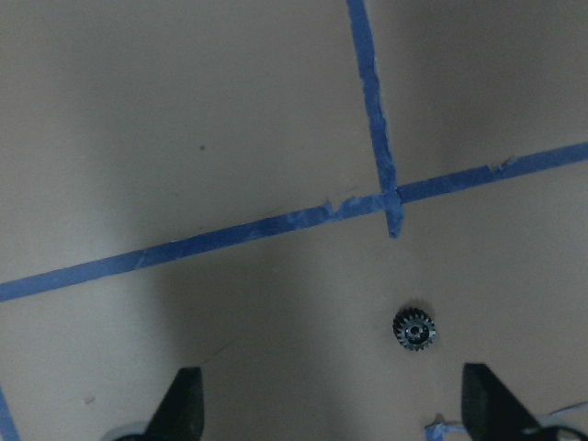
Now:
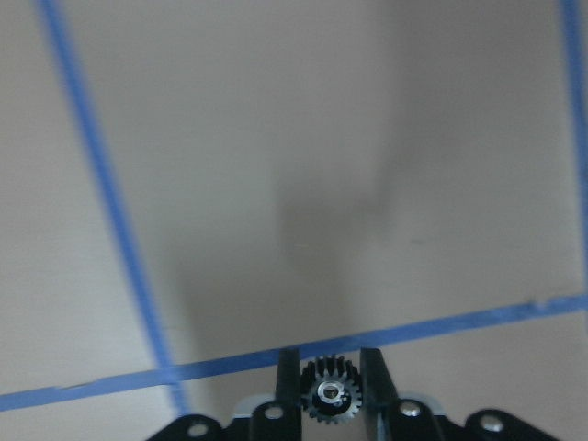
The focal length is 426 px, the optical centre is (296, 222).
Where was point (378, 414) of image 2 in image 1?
on the gripper
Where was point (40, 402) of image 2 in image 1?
out of view
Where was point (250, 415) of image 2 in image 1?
on the gripper
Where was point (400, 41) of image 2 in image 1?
out of view
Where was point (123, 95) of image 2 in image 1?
out of view
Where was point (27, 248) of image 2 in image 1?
out of view
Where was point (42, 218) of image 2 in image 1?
out of view
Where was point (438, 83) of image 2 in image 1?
out of view
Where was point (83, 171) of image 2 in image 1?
out of view
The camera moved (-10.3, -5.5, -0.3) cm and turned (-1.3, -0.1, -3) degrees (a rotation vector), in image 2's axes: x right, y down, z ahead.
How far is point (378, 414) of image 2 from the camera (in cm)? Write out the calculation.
Match in image 1: it moves with the camera, so can't triangulate
Depth by eye ≈ 11.2 cm
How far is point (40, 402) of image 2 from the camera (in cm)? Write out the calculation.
Match in image 1: out of view, so can't triangulate
Depth by eye ≈ 24.2 cm
